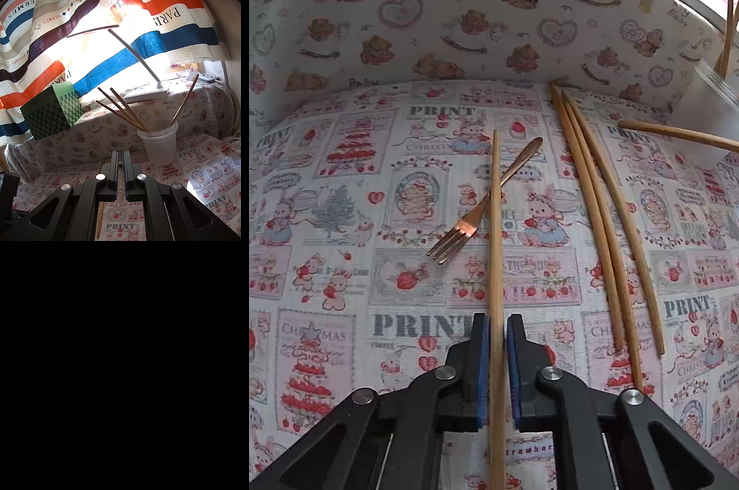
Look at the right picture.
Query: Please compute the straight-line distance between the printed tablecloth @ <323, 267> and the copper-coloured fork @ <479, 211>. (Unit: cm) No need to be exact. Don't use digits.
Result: Ten centimetres
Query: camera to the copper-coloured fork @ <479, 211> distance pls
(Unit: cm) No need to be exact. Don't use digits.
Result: Sixteen centimetres
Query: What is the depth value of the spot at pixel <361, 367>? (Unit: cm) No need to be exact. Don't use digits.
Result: Eleven centimetres
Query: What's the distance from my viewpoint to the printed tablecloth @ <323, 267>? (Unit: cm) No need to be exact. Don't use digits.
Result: Thirteen centimetres
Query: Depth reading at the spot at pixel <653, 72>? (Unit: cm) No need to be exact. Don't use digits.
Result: Twenty centimetres
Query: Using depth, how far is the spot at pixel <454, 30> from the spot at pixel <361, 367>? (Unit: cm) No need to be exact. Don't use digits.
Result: Twenty-five centimetres
